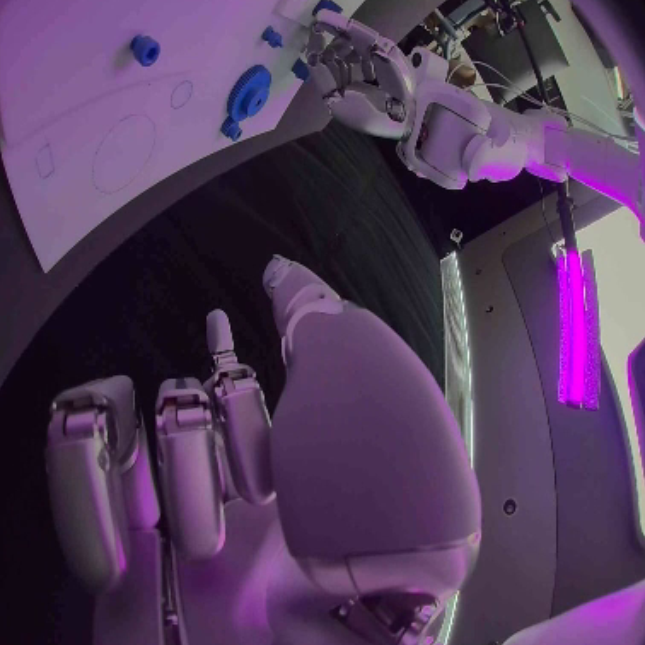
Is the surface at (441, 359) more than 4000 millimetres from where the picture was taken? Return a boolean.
False
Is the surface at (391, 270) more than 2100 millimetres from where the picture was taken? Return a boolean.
False
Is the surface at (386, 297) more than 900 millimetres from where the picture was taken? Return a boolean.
True
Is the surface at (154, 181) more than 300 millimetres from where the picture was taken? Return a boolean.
False
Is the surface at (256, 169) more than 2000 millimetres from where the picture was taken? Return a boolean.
False
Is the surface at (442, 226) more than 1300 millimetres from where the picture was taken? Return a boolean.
True
